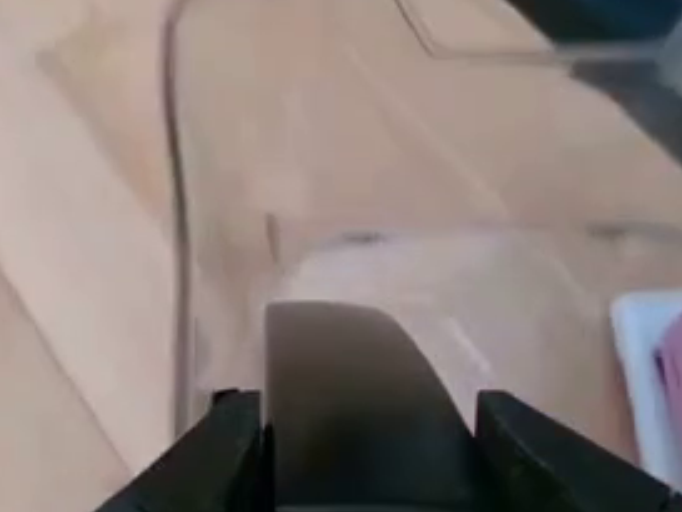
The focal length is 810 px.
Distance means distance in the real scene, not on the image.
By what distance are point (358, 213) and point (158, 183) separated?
66 millimetres

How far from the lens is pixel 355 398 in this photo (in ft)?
0.365

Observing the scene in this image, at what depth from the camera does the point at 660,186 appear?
27.4 cm

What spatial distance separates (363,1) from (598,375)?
0.159 meters

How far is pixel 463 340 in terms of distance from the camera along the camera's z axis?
9.51 inches

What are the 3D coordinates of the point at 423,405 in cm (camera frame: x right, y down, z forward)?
(1.1, 2.0, 11.0)

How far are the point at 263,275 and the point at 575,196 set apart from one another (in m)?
0.106

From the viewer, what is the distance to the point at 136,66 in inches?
11.14

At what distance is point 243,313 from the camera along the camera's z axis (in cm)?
24.3

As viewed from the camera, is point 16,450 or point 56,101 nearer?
point 16,450

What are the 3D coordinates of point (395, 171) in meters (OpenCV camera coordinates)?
(0.018, -0.028, 0.270)

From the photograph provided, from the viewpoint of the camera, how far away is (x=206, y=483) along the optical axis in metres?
0.075

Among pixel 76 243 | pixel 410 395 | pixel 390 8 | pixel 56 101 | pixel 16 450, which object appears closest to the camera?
pixel 410 395

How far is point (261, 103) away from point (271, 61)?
1.9 cm

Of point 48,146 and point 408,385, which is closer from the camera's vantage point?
point 408,385

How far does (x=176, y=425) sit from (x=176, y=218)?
68 millimetres

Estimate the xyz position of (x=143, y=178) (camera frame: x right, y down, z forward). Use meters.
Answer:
(-0.065, -0.025, 0.262)

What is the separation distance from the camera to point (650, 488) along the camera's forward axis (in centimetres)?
7.7

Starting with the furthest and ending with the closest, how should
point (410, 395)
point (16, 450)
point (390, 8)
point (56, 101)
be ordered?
point (390, 8), point (56, 101), point (16, 450), point (410, 395)

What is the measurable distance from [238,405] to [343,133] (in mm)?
187

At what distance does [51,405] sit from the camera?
226mm

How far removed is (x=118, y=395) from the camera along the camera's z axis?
0.228 metres
